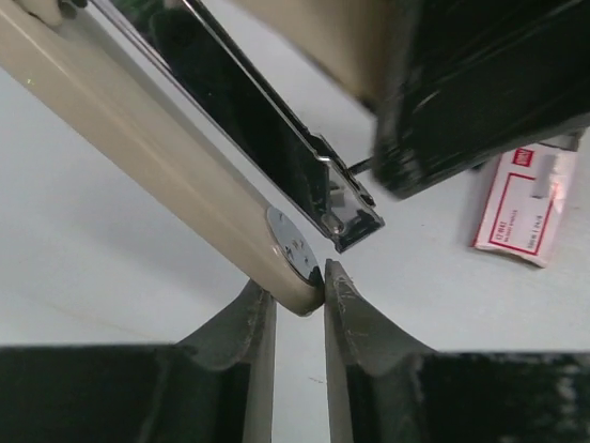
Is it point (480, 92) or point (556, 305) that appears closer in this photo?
point (480, 92)

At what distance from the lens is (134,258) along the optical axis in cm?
31.2

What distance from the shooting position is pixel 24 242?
344 mm

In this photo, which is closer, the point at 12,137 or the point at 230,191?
the point at 230,191

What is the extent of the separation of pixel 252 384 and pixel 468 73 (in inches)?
2.99

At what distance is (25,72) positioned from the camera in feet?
0.262

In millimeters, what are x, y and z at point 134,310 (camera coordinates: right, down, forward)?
(-117, 65, 306)

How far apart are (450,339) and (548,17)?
203mm

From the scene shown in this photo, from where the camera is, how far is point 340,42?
9.0 centimetres

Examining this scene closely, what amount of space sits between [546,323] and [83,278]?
0.318 meters

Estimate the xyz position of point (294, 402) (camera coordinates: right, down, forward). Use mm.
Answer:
(0, 115, 263)

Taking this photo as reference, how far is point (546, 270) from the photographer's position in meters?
0.232

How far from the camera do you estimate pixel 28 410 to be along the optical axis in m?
0.033

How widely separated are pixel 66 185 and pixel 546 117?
1.139 feet

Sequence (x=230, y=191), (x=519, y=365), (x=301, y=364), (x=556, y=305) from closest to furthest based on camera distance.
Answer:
(x=519, y=365) → (x=230, y=191) → (x=556, y=305) → (x=301, y=364)

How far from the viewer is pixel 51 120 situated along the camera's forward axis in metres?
0.353

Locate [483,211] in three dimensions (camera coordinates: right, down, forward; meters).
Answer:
(0.113, -0.006, 0.245)

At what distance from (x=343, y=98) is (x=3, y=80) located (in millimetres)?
308

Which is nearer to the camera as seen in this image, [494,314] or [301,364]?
[494,314]

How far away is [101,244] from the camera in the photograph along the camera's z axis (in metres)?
0.322

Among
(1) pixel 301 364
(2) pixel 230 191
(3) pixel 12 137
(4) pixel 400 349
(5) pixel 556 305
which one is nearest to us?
(4) pixel 400 349

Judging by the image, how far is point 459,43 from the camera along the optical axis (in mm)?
83

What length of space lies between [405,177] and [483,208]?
0.163m
